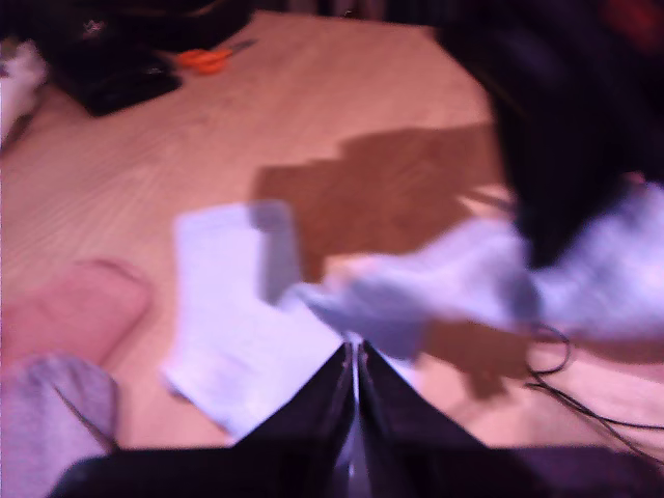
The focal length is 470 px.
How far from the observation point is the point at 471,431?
0.650 ft

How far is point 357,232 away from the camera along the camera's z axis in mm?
290

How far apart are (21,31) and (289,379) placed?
48.4 cm

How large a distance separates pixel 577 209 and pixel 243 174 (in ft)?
0.821

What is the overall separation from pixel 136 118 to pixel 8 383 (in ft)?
0.917

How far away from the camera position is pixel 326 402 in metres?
0.096

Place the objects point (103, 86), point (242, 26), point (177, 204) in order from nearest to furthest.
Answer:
point (177, 204) → point (103, 86) → point (242, 26)

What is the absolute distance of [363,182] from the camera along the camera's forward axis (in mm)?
328

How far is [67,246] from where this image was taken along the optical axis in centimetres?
29.4

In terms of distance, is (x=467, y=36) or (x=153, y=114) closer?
(x=467, y=36)

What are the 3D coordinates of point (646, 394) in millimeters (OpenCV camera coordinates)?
(136, 62, 208)

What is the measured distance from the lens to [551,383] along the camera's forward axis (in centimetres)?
21.4

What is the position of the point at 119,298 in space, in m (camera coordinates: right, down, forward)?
(-0.121, 0.024, 0.261)

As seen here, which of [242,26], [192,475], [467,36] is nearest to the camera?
[192,475]

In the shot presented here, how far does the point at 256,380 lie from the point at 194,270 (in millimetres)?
86

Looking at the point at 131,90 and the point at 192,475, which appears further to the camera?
the point at 131,90

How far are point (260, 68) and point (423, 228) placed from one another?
0.284 m

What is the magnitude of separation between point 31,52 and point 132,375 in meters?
0.391

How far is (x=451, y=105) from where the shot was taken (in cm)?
40.1

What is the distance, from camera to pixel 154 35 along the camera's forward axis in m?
0.504

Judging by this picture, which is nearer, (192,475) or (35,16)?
(192,475)

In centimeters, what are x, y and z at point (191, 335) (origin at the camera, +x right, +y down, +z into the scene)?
(-7.2, 3.9, 22.8)

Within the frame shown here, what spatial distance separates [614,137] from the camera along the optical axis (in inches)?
4.89
